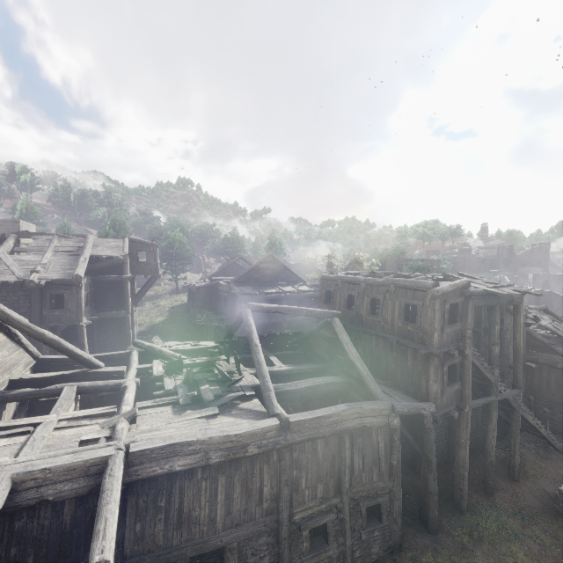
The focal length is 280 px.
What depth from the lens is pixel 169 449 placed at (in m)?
7.79

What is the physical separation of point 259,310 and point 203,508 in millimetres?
7566

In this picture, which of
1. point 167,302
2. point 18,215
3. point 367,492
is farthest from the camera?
point 18,215

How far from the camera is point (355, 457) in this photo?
33.6ft

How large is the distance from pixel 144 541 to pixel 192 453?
7.87 feet

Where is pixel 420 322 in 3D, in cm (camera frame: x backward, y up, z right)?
(-1298, -189, 639)

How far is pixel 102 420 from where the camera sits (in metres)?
9.08

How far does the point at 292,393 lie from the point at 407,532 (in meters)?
7.85

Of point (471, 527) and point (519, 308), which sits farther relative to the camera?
point (519, 308)

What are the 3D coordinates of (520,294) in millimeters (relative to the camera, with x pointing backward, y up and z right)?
(-13102, -594, 11116)

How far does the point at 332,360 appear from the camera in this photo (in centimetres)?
1459

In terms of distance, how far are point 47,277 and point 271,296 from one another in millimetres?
16138

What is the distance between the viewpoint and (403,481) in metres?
14.6

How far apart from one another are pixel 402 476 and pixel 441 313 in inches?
369

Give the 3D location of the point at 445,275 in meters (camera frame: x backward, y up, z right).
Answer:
(-19.03, 0.39, 11.09)

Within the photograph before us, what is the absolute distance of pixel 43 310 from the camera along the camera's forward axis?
17250 mm

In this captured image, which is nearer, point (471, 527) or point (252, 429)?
point (252, 429)

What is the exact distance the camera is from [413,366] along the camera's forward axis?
524 inches

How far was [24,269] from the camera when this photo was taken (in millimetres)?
17094

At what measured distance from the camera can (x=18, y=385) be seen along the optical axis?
37.4 feet

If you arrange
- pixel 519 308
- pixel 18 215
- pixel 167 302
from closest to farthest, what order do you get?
pixel 519 308
pixel 167 302
pixel 18 215

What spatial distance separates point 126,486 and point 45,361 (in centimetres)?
1005
